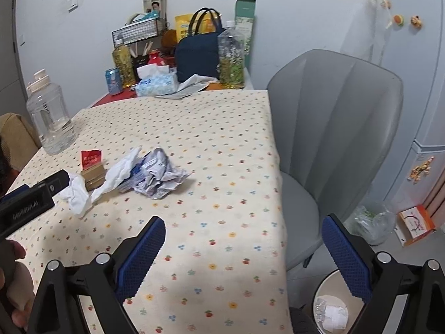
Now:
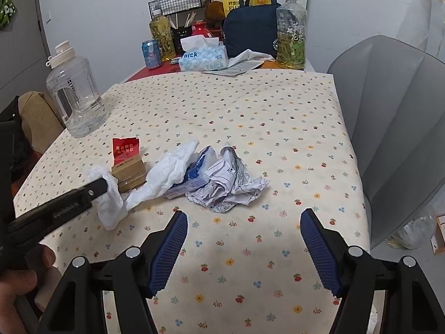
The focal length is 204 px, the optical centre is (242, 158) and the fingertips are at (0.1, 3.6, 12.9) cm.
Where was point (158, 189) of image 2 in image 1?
[113, 183]
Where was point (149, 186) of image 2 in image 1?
[107, 182]
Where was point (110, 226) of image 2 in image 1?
[79, 215]
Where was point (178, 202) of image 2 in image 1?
[128, 194]
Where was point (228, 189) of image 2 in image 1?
[158, 177]
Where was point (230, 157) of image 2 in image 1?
[161, 156]
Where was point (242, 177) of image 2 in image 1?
[170, 170]
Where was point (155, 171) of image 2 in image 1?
[111, 170]
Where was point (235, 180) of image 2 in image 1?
[165, 171]
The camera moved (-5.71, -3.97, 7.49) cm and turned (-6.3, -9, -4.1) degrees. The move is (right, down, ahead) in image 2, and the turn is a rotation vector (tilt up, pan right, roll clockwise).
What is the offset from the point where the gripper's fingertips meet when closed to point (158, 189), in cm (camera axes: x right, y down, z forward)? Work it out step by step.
In image 1: (113, 183)
Lens distortion: significant, but it mostly cancels in the depth
With the camera's turn undone = (113, 183) rotated by (6.3, 9, 4.1) degrees = (154, 152)
Shift in y = 152 - 189 = -37 px
Pixels from centre = 152 - 158 = -6 px
Depth = (focal length * move down - pixels from centre * move ahead) / shift = (204 * (-3.97) - (-6) * 7.49) / (-37) = (-809.88 - (-44.94)) / (-37) = -764.94 / (-37) = 20.7 cm
Right of the camera ~ -9.1 cm
Down from the camera ~ 3.3 cm
Offset = (right, down, depth) - fingertips = (-9.1, 3.3, 20.7) - (0.1, 3.6, 12.9) = (-9.2, -0.3, 7.8) cm
Would closing now pinch that exact spot? no
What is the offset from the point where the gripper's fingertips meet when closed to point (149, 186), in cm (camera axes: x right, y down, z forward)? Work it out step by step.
In image 1: (107, 182)
Lens distortion: significant, but it mostly cancels in the depth
With the camera's turn undone = (107, 182) rotated by (6.3, 9, 4.1) degrees = (149, 151)
Shift in y = 151 - 186 = -35 px
Pixels from centre = 151 - 158 = -7 px
Depth = (focal length * move down - pixels from centre * move ahead) / shift = (204 * (-3.97) - (-7) * 7.49) / (-35) = (-809.88 - (-52.43)) / (-35) = -757.45 / (-35) = 21.6 cm
Right of the camera ~ -10.8 cm
Down from the camera ~ 3.2 cm
Offset = (right, down, depth) - fingertips = (-10.8, 3.2, 21.6) - (0.1, 3.6, 12.9) = (-10.9, -0.4, 8.7) cm
Would closing now pinch that exact spot? no
